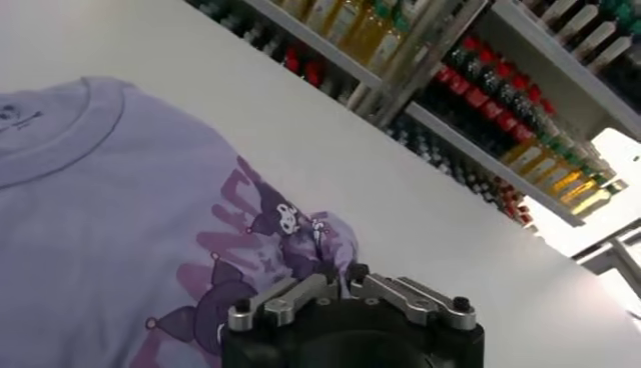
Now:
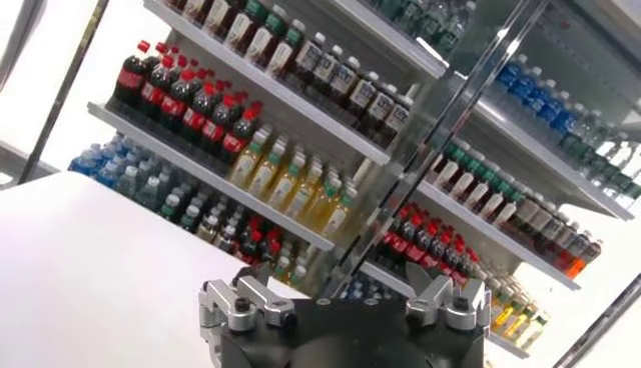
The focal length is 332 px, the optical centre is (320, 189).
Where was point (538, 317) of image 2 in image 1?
[609, 185]
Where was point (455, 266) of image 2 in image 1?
[522, 118]
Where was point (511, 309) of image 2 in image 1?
[578, 173]
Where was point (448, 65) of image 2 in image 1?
out of view
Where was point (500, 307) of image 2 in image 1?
[565, 170]
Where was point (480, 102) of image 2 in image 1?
out of view
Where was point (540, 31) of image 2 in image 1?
out of view
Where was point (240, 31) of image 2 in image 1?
out of view
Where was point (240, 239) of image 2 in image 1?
hidden
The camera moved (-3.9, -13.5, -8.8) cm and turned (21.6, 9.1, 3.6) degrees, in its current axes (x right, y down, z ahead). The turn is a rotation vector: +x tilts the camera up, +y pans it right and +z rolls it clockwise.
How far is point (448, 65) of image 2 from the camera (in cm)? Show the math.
In image 1: out of view, so can't triangulate
Depth ≈ 108.9 cm
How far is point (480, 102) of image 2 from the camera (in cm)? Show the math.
In image 1: out of view, so can't triangulate
Depth ≈ 110.5 cm
